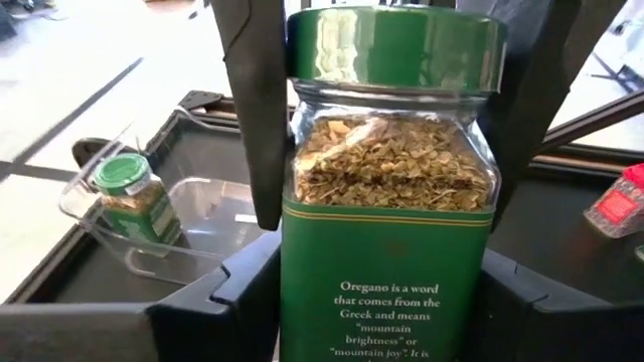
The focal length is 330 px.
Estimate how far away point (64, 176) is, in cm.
154.2
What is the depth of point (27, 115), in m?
1.868
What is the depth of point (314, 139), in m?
0.068
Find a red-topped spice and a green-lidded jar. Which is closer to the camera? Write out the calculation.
Red-topped spice: at (616, 214), depth ≈ 38.7 cm
Green-lidded jar: at (396, 65), depth ≈ 5.9 cm
Comparison: 5.9 < 38.7
Closer to the camera: green-lidded jar
